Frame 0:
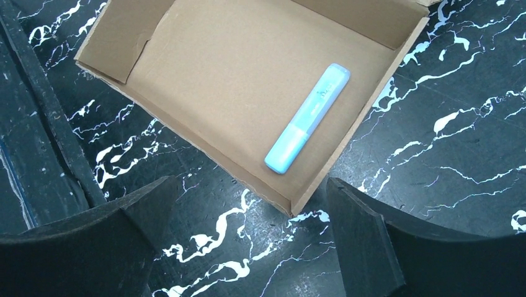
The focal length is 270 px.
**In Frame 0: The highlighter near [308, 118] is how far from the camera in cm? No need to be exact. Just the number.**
25

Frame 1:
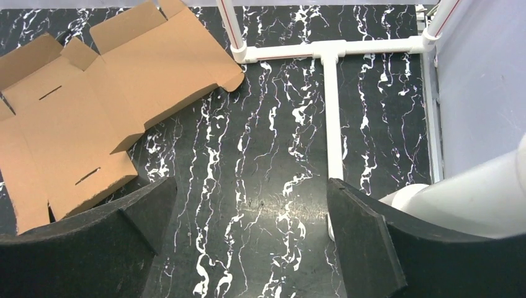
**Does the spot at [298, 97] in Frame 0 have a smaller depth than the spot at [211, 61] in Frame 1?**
yep

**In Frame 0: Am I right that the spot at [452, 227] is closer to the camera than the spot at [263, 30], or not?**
yep

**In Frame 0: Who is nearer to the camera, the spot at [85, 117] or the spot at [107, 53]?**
spot at [107, 53]

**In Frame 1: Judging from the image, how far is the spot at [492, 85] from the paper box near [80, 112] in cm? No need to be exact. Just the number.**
78

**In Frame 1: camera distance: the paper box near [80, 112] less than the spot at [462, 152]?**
nope

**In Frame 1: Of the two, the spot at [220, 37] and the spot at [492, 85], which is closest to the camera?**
spot at [492, 85]

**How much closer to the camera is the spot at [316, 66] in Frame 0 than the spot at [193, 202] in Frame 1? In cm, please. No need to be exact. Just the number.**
23

